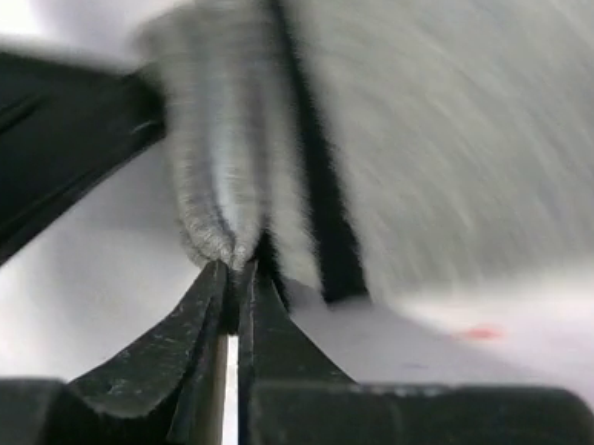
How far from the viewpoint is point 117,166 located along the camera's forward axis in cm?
14.1

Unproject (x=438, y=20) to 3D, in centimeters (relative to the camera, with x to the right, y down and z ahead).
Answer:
(2.9, -4.2, 12.6)

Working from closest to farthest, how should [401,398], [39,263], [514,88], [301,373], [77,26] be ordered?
[401,398]
[301,373]
[514,88]
[77,26]
[39,263]

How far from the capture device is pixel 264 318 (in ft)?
0.343

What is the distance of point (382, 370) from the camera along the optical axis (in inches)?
5.77

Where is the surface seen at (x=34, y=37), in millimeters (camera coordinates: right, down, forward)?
(-81, -57, 180)

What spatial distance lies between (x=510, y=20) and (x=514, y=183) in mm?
33

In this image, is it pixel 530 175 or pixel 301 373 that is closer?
pixel 301 373

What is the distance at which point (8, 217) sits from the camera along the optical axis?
0.408 feet

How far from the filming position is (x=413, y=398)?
0.034 metres

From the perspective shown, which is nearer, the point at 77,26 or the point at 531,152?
the point at 531,152

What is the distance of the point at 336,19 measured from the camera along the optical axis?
5.25 inches

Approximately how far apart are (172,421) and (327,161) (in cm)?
8.8

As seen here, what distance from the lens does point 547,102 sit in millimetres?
122

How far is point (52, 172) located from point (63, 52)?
62mm

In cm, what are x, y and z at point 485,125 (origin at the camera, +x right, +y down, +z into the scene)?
(3.9, -2.0, 12.7)

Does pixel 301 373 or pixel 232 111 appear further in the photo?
pixel 232 111

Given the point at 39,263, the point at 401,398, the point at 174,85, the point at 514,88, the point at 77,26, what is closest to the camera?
the point at 401,398

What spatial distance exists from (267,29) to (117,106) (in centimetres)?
4.0

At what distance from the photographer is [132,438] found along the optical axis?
0.045 meters

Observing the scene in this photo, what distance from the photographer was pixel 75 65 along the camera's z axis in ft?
0.438

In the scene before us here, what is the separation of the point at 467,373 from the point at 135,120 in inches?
3.80

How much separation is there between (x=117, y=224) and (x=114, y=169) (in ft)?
0.129
